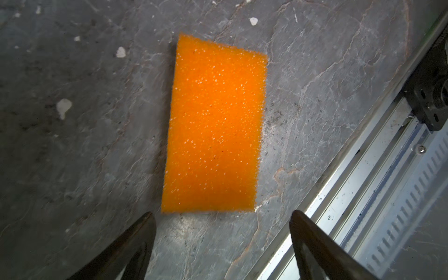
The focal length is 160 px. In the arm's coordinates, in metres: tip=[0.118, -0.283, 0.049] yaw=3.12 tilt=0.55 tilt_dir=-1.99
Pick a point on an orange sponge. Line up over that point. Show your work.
Orange sponge: at (215, 126)
Spot straight below the gripper: (216, 209)
Error right in the picture ≈ -0.001 m
Error up in the picture ≈ 0.056 m
Picture right, in the arm's axes = (cos(yaw), sin(yaw)) = (cos(3.12), sin(3.12)) = (-1.000, 0.022)
Picture up, in the arm's axes = (-sin(yaw), cos(yaw)) = (-0.022, -1.000)
Move = error right × picture right + error up × picture up = -0.001 × (-1.000, 0.022) + 0.056 × (-0.022, -1.000) = (0.000, -0.056) m
Goal = tip + move = (0.118, -0.283) + (0.000, -0.056) = (0.118, -0.339) m
Distance to move = √(0.000² + (-0.056)²) = 0.056 m
Lined up before the move (within 0.02 m)? 0.056 ≥ 0.02, so no
